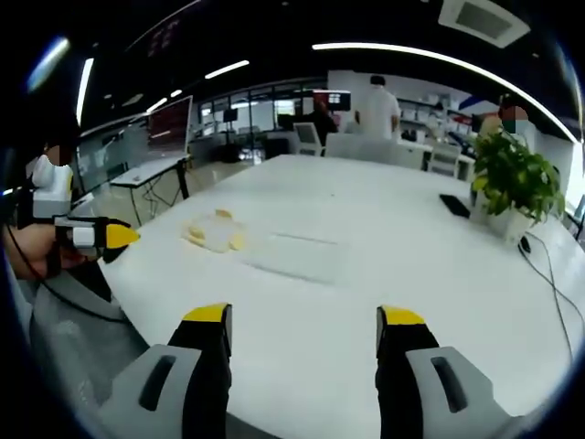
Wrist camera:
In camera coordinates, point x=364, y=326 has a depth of 22 cm.
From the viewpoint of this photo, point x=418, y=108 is 396 cm away.
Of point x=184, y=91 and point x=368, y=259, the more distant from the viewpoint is point x=184, y=91.
